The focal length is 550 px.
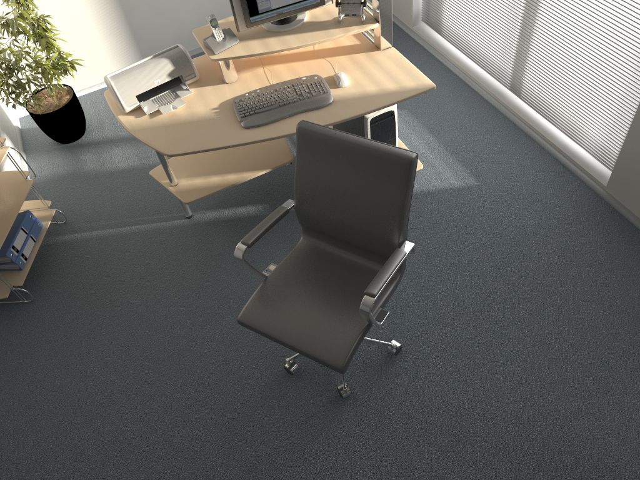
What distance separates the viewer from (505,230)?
2.99 metres

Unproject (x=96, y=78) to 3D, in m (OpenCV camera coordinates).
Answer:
(-1.72, -1.25, 4.27)

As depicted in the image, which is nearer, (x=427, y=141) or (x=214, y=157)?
(x=214, y=157)

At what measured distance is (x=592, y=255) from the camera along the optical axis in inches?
111

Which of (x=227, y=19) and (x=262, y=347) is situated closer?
(x=262, y=347)

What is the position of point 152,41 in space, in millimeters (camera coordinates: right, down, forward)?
(-1288, -1529, 4270)

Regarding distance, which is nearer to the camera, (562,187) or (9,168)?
(562,187)

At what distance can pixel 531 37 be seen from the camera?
318cm

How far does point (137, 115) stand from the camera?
280 centimetres

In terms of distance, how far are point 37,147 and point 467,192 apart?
2978 mm

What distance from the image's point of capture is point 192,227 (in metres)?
3.27

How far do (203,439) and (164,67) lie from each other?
5.93ft

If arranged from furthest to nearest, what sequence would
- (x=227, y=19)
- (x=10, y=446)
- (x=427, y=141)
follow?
(x=427, y=141)
(x=227, y=19)
(x=10, y=446)

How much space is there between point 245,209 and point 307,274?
1.12m

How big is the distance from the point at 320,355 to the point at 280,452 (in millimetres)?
608

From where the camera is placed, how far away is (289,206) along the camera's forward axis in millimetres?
2308

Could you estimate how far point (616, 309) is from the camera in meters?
2.62

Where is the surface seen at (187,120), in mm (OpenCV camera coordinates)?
(-650, -588, 2724)

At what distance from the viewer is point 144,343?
2.81m

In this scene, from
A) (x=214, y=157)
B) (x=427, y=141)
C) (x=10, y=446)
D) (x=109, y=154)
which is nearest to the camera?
(x=10, y=446)

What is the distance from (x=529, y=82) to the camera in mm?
3361

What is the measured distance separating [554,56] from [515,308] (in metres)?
1.45

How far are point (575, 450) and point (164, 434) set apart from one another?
175 centimetres
